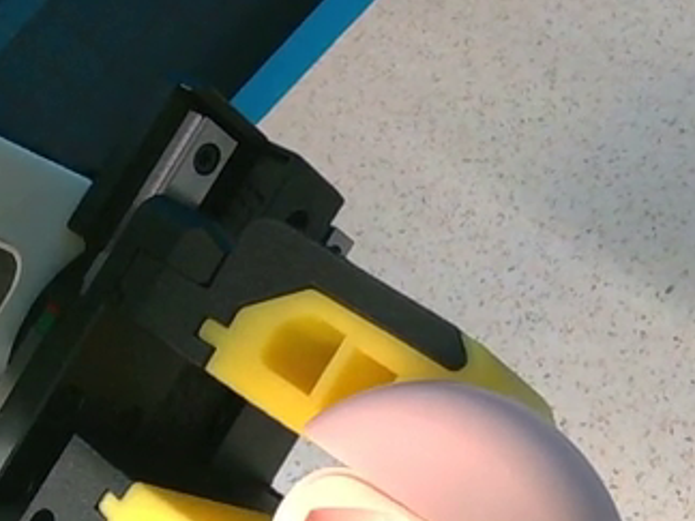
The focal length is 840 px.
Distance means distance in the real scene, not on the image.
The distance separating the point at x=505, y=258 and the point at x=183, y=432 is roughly 0.384 m.
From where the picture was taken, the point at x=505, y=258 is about 0.512 m away.
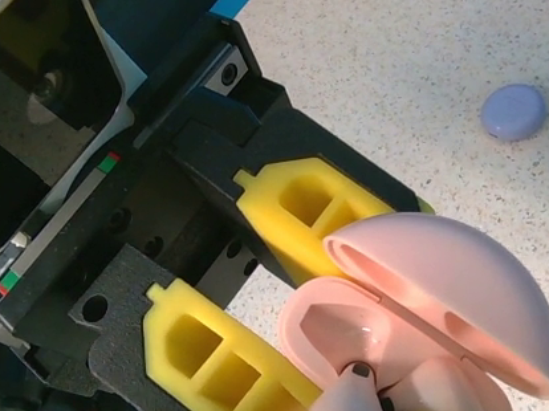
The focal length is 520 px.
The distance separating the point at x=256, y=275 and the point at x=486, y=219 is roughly 0.215 m.
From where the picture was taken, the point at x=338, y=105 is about 0.551 m away.
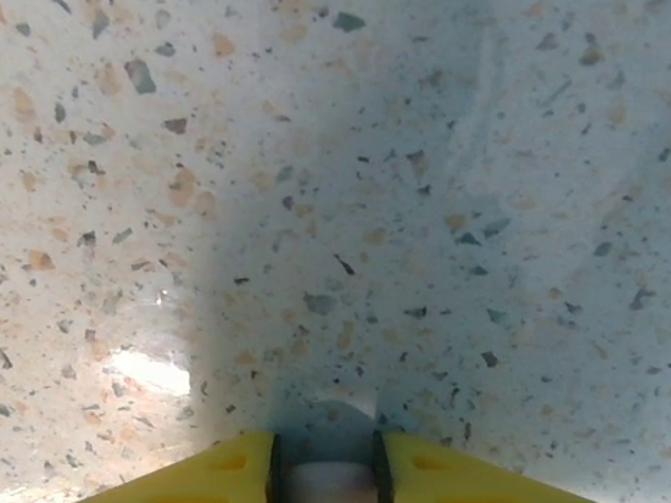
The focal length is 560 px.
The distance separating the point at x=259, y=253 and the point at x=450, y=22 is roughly 0.040 m.
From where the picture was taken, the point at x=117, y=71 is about 0.074 m away.
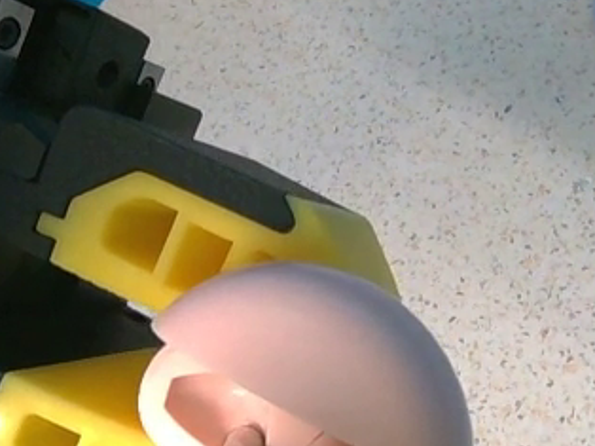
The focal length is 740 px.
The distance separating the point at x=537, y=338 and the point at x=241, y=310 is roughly 0.311 m.
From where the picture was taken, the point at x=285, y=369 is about 0.093 m away.
